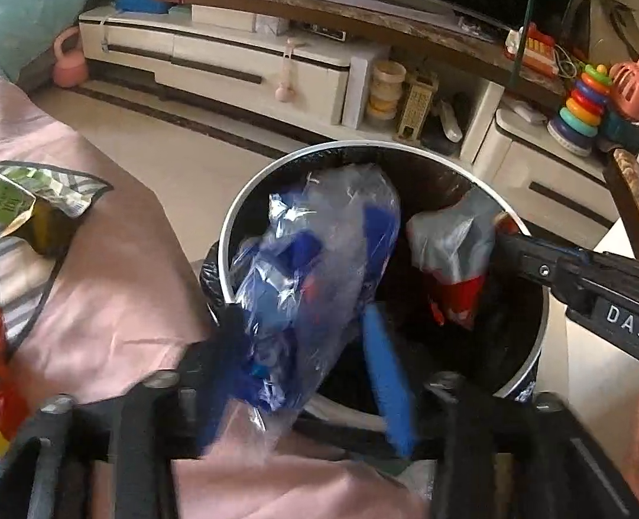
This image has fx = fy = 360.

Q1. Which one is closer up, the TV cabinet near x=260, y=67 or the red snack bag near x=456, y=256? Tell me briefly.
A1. Looks like the red snack bag.

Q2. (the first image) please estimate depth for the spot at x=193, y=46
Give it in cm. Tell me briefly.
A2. Roughly 94 cm.

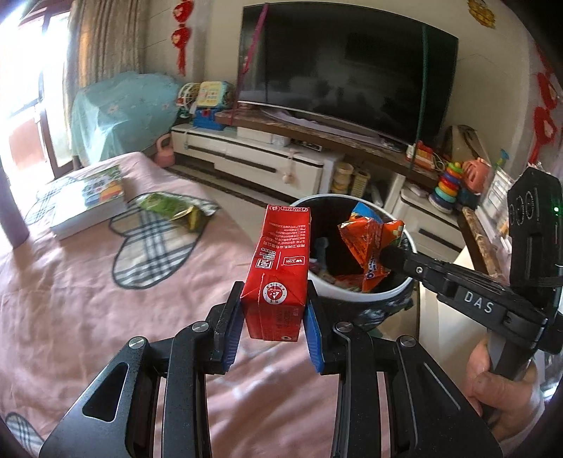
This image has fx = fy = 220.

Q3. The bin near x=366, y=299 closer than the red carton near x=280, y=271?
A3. No

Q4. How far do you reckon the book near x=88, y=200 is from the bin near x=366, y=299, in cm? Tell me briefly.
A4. I'd say 45 cm.

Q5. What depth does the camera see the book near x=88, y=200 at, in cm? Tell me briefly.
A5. 28 cm.

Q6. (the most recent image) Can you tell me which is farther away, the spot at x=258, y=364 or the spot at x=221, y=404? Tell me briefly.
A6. I'd go with the spot at x=258, y=364.

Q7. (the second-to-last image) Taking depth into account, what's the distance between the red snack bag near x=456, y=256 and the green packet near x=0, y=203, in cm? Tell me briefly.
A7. Straight line: 29 cm.

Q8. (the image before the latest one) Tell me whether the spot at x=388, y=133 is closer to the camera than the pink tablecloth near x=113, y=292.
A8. No

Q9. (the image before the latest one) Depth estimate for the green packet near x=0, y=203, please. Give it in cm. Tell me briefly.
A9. That's 18 cm.

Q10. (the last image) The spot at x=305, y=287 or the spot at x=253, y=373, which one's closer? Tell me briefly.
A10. The spot at x=305, y=287 is closest.

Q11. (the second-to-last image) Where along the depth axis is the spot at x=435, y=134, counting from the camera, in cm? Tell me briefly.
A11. The spot at x=435, y=134 sits about 100 cm away.

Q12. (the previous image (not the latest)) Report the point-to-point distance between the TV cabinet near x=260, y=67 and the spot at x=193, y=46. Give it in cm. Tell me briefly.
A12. That's roughly 25 cm.

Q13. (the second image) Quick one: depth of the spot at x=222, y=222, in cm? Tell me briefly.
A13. 30 cm from the camera.

